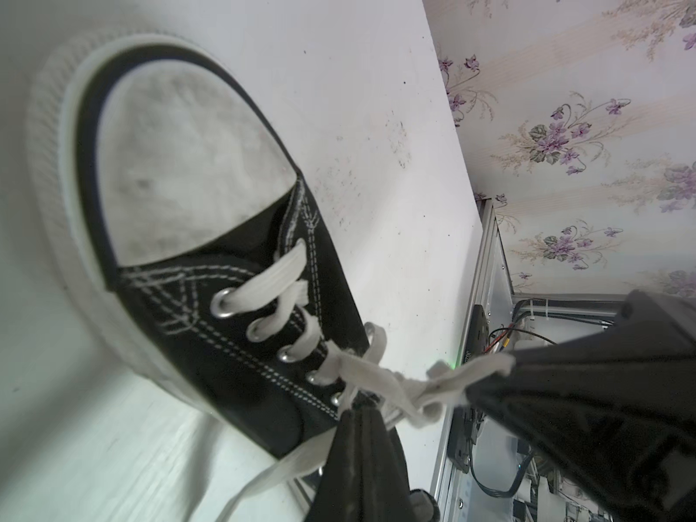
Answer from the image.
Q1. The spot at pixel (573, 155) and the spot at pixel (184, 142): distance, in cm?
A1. around 55.7 centimeters

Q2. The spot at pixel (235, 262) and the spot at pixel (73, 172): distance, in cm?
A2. around 3.9 centimeters

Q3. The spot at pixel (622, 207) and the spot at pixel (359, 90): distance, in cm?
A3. around 52.4 centimeters

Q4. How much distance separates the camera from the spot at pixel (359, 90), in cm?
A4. around 21.3 centimeters

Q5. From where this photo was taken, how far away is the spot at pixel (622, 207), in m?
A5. around 0.467 meters

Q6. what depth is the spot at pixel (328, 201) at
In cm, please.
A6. around 18.3 centimeters

